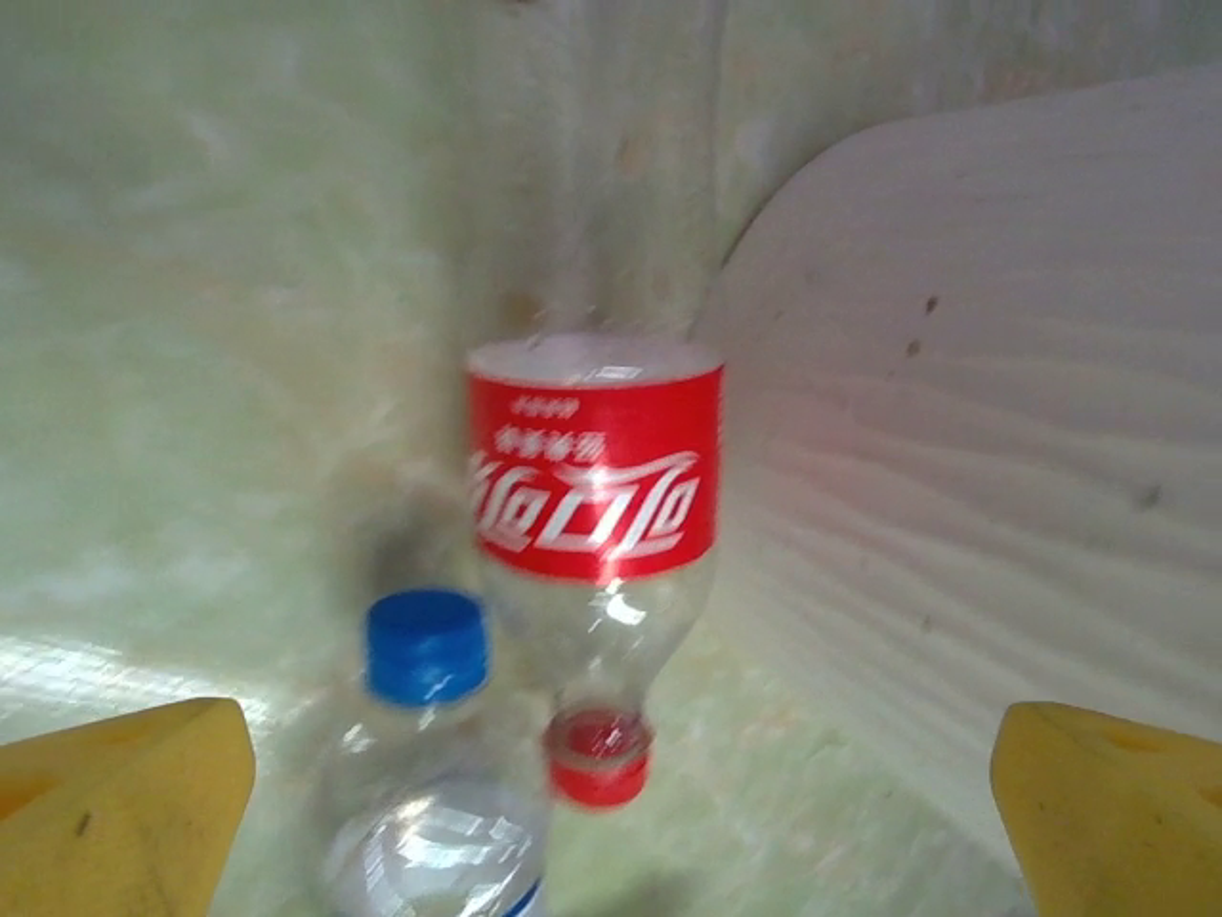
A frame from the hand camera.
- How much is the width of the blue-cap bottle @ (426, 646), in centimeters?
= 2.8
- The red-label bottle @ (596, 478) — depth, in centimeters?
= 15.8
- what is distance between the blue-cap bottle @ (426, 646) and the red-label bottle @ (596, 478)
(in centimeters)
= 5.7
